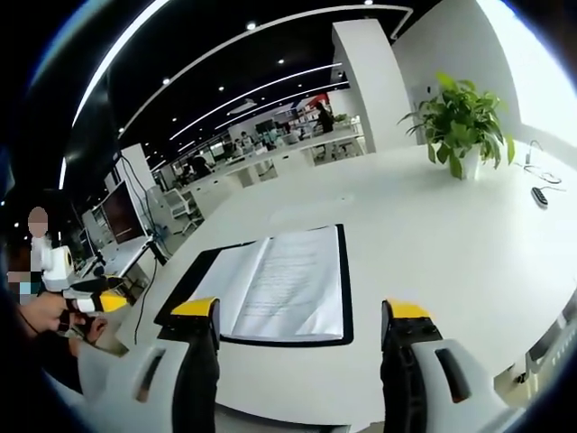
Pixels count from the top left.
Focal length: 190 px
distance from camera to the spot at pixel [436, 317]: 7.4 in
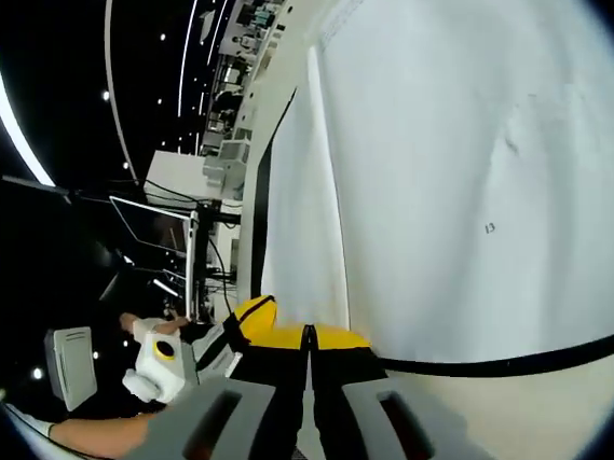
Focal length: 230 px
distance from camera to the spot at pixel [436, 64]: 2.4 in
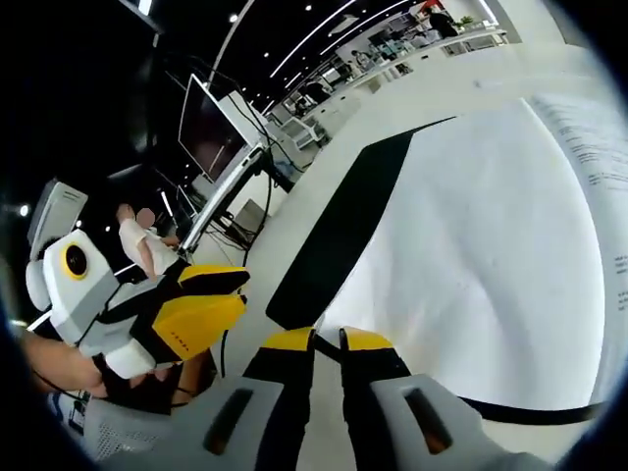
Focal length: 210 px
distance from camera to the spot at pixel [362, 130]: 17.3 in
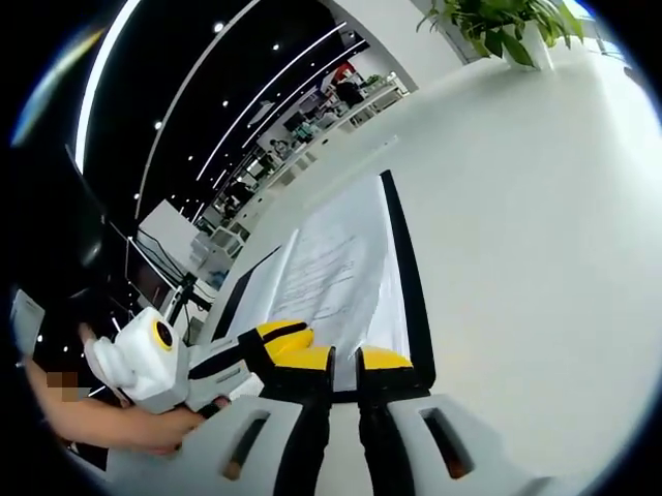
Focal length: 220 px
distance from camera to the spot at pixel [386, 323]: 5.6 in
